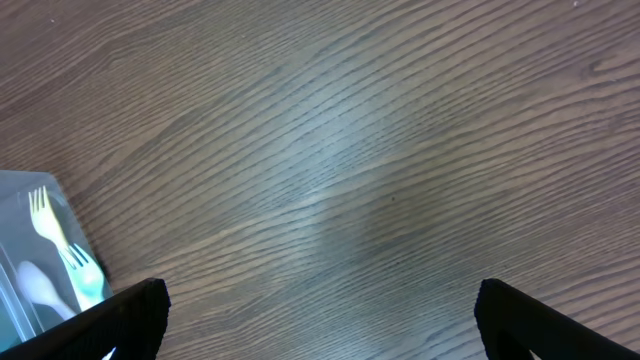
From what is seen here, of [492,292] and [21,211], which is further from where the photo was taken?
[21,211]

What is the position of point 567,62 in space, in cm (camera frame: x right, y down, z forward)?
(21.7, -10.1, 27.8)

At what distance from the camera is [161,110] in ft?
1.05

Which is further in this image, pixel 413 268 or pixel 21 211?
pixel 21 211

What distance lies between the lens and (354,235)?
30.4 centimetres

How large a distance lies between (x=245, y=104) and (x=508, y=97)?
0.785 ft

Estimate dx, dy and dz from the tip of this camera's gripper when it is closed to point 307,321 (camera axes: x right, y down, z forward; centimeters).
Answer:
(-0.9, 10.3, 21.6)

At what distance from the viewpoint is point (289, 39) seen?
11.98 inches

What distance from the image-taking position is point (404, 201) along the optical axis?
298 mm

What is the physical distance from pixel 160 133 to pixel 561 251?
389mm

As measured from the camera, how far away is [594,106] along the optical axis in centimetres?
27.7

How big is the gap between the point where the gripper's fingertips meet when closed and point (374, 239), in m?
0.21

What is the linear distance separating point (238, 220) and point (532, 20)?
321 millimetres

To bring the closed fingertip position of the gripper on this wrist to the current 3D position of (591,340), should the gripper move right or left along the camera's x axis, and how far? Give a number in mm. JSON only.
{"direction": "right", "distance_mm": 51}

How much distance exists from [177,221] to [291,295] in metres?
0.14

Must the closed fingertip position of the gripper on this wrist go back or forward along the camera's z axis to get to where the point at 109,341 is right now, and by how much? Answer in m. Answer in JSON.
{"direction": "back", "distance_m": 0.024}

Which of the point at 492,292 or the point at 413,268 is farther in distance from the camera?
the point at 413,268

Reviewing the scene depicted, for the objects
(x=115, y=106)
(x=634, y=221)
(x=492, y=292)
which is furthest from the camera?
(x=115, y=106)

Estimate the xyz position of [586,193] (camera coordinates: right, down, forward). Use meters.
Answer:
(0.235, 0.013, 0.280)

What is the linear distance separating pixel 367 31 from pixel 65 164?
33.3cm

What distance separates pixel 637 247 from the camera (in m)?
0.28

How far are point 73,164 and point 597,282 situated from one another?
51.2cm

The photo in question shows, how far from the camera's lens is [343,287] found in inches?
12.06

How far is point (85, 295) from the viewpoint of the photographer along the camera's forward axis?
32.8 centimetres

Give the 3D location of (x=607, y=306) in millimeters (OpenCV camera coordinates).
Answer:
(253, 112, 281)

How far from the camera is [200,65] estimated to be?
31.5cm

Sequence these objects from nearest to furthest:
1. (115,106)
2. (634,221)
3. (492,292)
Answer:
1. (492,292)
2. (634,221)
3. (115,106)
